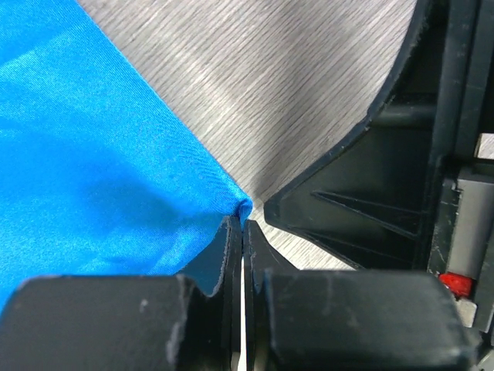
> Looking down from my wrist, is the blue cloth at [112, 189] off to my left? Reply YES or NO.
YES
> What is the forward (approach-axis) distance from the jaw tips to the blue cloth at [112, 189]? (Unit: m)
0.009
